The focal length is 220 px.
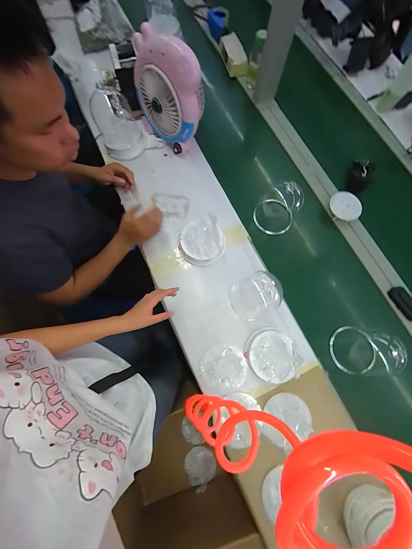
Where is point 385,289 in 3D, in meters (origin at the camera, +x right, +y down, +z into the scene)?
(0.582, 0.048, 0.719)

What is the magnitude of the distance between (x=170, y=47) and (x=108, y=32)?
2.522ft

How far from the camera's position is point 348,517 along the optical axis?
50.3cm

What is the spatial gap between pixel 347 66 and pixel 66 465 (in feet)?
4.607

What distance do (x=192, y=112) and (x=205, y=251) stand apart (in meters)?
0.431

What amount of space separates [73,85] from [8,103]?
73.1 centimetres

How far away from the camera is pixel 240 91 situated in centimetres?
94.0

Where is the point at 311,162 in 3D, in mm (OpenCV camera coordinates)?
(378, -401, 795)

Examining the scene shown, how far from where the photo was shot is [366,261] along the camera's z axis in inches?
29.69

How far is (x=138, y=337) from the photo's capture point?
831 millimetres

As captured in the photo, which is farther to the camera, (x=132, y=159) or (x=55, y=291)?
(x=132, y=159)

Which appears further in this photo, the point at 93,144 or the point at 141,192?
the point at 93,144

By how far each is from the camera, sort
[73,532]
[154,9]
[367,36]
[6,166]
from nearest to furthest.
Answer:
[73,532] < [6,166] < [367,36] < [154,9]

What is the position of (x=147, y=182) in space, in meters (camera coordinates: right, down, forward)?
(-0.225, -0.351, 0.849)

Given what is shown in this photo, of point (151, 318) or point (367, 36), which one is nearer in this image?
point (151, 318)

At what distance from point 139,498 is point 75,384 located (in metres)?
0.774

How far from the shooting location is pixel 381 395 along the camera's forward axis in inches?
28.60

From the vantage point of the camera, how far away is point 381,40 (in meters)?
0.806

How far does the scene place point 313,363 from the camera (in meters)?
0.637

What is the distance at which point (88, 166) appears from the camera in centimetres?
75.2

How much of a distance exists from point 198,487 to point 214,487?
0.061m

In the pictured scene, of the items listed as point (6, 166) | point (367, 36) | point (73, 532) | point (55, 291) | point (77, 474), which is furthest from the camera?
point (367, 36)

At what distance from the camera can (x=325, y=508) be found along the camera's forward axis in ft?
1.833
